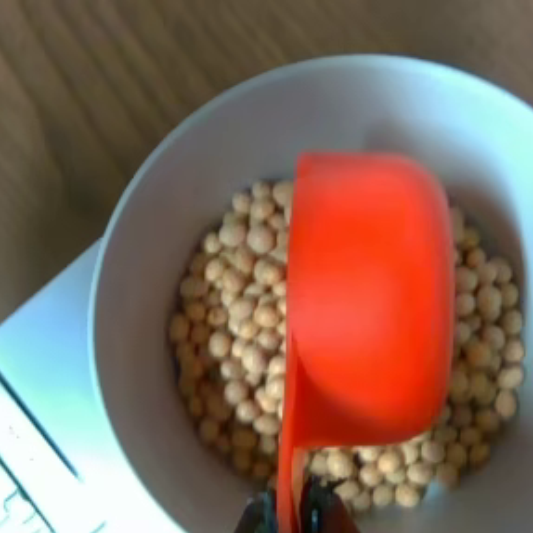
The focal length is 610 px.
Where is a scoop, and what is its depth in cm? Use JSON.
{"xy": [370, 281], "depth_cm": 10.6}
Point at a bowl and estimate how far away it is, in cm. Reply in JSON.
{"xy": [346, 103], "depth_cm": 14.6}
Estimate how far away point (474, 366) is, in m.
0.162
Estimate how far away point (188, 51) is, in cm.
23.3
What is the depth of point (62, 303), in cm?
19.6
